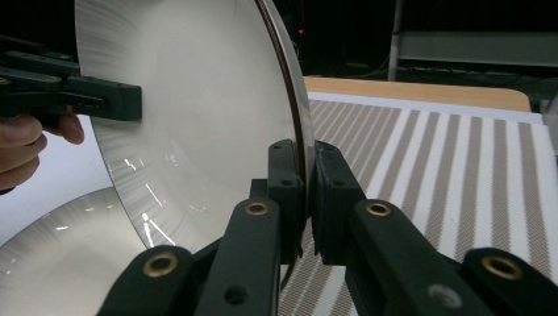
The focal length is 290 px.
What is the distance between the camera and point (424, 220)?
23.9 cm

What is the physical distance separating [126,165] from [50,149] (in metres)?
0.370

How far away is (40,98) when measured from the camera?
161 mm

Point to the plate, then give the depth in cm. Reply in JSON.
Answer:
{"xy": [199, 111], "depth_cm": 16.9}

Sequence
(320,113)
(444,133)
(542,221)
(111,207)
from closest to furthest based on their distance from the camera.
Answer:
(542,221) < (111,207) < (444,133) < (320,113)

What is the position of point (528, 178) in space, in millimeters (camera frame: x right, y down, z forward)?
(225, 19, 255)

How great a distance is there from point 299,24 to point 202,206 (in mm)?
1962

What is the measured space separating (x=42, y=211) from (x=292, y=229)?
1.268 ft

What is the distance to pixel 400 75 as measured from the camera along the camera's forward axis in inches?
63.96

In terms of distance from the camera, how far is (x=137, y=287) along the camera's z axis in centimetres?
4.8

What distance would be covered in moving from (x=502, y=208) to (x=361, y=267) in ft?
0.775

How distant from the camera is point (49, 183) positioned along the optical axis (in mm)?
378

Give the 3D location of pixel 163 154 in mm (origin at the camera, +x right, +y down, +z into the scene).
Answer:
(-76, -2, 189)

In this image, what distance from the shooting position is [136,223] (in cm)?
19.2

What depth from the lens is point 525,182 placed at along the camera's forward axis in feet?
0.829

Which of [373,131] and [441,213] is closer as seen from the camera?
[441,213]

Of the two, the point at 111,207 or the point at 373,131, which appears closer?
the point at 111,207

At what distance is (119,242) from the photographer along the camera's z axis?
0.268 metres
